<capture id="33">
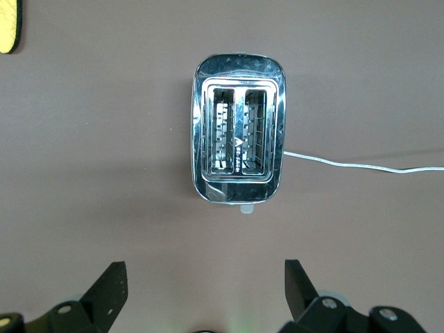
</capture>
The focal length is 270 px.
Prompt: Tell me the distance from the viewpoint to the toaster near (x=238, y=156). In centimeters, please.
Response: roughly 44.9 cm

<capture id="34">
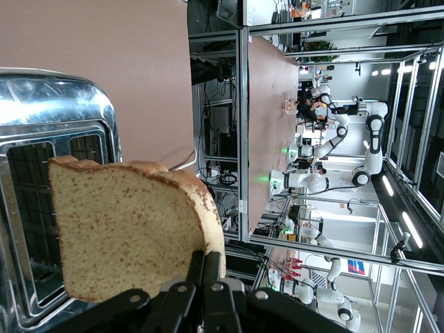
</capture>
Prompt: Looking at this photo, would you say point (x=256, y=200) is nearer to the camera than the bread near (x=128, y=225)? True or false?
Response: false

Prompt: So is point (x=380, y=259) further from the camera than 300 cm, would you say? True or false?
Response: false

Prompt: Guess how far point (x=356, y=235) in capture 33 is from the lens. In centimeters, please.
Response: roughly 66.8 cm

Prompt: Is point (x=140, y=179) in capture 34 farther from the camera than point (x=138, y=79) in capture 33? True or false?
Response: false

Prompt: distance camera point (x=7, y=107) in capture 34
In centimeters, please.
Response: roughly 19.1 cm

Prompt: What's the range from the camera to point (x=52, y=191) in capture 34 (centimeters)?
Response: roughly 18.1 cm

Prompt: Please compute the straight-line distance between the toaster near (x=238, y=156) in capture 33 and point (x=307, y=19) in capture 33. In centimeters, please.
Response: roughly 37.1 cm

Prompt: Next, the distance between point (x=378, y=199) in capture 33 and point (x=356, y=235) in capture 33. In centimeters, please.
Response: roughly 10.5 cm

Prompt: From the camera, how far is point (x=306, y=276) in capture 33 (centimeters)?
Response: roughly 12.6 cm

